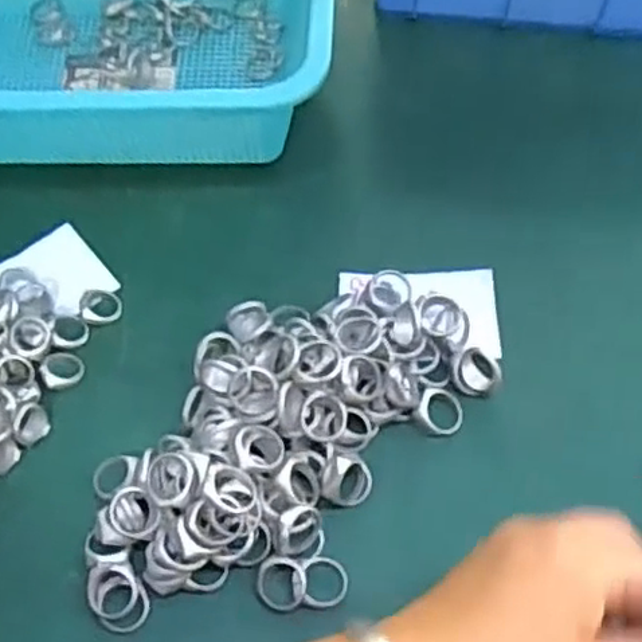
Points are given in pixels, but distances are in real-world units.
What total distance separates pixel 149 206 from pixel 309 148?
0.100 metres

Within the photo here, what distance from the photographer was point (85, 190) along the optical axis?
480 millimetres

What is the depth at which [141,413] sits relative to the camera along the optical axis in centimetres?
39.9

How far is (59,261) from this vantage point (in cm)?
44.8

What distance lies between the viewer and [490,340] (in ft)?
1.378

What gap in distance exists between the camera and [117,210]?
473 mm

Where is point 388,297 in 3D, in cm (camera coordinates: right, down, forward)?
(3.4, -1.1, 42.4)

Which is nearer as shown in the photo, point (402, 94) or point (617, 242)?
point (617, 242)

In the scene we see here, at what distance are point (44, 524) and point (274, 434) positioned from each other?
115mm

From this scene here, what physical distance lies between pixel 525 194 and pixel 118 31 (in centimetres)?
26.7

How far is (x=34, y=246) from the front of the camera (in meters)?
0.454

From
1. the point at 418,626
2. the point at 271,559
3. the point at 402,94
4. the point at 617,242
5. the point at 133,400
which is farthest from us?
the point at 402,94

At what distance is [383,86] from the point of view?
20.91 inches

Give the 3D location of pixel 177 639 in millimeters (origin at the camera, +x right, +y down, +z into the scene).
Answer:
(-62, 138, 341)

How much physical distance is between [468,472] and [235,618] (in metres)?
0.127

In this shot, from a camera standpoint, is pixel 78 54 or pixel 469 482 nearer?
pixel 469 482

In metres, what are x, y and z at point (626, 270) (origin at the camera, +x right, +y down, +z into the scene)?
(0.162, -0.025, 0.449)

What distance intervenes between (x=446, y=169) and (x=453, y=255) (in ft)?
0.205

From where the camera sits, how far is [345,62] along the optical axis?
1.764 feet

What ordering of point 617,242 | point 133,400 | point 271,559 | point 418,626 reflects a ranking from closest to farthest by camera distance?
point 418,626, point 271,559, point 133,400, point 617,242

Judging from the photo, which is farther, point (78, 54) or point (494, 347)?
point (78, 54)

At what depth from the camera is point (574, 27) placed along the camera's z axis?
534 millimetres

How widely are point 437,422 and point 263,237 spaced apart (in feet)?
0.485
